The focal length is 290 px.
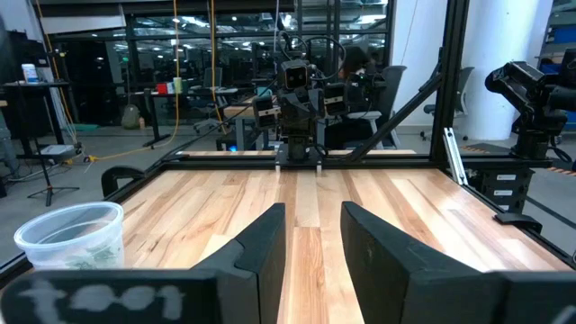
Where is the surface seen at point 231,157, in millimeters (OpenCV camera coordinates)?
(-172, -22, 860)

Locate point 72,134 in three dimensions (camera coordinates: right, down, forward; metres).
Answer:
(-2.831, -0.402, 3.752)

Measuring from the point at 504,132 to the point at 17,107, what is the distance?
5.926 m

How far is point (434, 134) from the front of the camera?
783mm

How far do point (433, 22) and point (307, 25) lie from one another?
1.713m

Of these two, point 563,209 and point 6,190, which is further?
point 6,190

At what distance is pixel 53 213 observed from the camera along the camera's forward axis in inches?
14.55

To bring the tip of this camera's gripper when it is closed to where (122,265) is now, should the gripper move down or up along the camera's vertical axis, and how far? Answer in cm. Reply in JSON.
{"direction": "down", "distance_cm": 11.7}

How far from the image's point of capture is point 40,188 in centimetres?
288.0

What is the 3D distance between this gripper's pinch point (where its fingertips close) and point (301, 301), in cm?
25.6

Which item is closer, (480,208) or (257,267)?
(257,267)

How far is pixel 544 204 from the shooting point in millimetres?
2498

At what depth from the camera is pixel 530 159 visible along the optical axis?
76.6 centimetres

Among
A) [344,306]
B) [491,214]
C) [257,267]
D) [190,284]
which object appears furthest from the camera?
[491,214]

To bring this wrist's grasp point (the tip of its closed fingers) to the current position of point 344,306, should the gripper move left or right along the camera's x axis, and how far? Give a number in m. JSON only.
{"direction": "right", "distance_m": 0.049}

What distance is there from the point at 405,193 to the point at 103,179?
2.264 ft

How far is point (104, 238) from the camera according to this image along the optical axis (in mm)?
333

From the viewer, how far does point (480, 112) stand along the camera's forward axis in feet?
13.176

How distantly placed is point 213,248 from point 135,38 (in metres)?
4.692

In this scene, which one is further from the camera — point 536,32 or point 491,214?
point 536,32

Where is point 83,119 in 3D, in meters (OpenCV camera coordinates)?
(-3.195, -0.713, 4.456)

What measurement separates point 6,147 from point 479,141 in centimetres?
579.6

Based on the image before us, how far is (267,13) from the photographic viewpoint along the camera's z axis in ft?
13.415

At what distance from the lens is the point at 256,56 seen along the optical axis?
4078 millimetres

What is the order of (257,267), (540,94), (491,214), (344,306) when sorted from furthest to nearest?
(540,94) > (491,214) > (344,306) > (257,267)

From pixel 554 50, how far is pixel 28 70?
657.3 cm

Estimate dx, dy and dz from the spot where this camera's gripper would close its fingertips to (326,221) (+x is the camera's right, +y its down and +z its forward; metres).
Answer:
(0.053, 0.080, 0.400)
